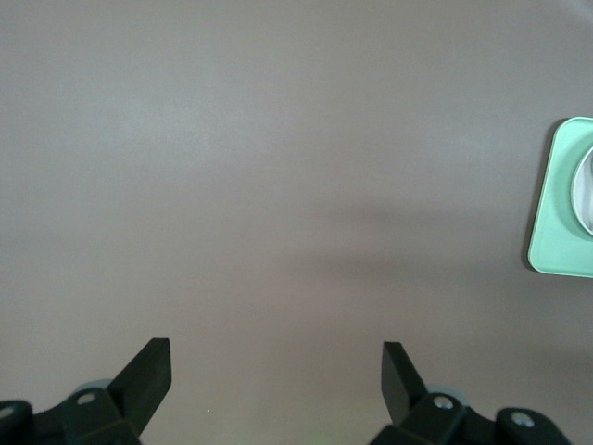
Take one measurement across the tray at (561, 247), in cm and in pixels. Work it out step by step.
Real span: about 25.5 cm
Edges: (560, 126), (560, 273)
Span in the image = 273 - 126 = 147 px
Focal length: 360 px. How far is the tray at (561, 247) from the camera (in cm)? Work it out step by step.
Depth = focal length * real span / span in the image = 360 * 25.5 / 147 = 62.4 cm
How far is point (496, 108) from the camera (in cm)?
58.8
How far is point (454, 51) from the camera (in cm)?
57.3
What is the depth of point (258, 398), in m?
0.66
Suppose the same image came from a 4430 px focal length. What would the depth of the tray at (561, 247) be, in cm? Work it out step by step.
Depth = focal length * real span / span in the image = 4430 * 25.5 / 147 = 768.5 cm
